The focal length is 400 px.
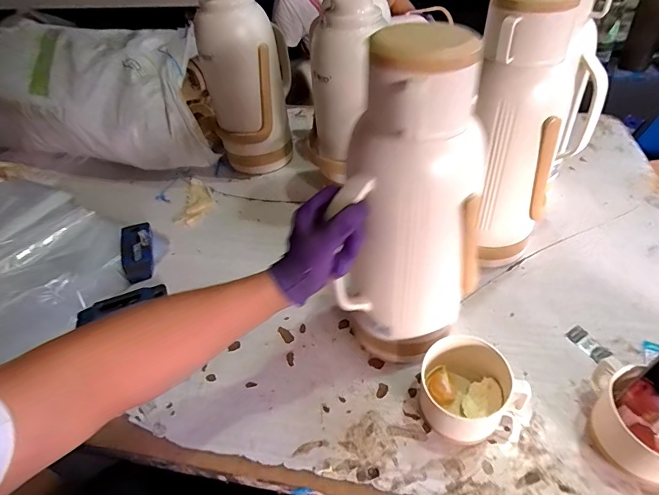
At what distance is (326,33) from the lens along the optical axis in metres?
0.643

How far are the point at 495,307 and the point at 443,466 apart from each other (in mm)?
261

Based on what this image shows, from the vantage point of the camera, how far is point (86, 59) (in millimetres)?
956

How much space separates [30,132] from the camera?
1043 mm

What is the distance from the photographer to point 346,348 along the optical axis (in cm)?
60.7

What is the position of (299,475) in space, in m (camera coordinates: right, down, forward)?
(-0.034, 0.271, 0.496)

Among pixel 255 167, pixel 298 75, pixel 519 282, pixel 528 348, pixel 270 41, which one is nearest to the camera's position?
pixel 528 348

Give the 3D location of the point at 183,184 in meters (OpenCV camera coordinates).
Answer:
(-0.331, -0.146, 0.942)

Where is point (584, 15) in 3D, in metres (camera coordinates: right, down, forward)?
(0.388, -0.353, 0.567)

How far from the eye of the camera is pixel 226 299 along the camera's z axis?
41.0cm

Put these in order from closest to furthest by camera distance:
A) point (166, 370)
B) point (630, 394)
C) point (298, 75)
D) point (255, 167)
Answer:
point (166, 370) → point (630, 394) → point (255, 167) → point (298, 75)

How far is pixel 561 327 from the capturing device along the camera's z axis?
599 millimetres

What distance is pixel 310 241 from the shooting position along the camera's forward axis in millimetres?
395

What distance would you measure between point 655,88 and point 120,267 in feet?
4.350

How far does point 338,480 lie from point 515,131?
19.73 inches

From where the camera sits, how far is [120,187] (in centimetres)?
98.4

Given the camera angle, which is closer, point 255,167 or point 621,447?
point 621,447

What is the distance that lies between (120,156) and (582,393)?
1037 mm

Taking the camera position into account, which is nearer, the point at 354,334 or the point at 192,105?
the point at 354,334

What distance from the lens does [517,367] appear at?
560mm

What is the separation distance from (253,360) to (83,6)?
6.945 feet

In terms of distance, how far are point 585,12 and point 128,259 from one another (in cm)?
85.0

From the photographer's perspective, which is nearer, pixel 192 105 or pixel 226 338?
pixel 226 338
